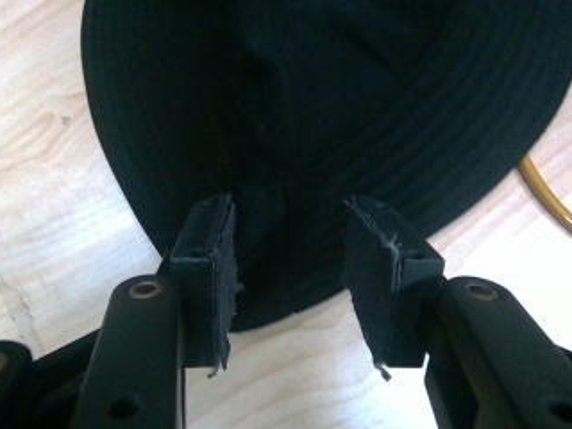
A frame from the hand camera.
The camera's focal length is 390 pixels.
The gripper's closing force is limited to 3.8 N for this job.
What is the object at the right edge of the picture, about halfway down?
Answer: It is a thin, curved, yellowish-brown thing that looks like part of a cable or a handle.
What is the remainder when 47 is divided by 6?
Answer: The remainder is 5.
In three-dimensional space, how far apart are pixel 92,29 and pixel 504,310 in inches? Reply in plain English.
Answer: roughly 9 inches
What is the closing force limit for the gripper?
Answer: The closing force limit is 3.8 N.
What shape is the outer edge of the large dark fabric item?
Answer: Its outer edge is curved and rounded.
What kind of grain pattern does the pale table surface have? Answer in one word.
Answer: Wood.
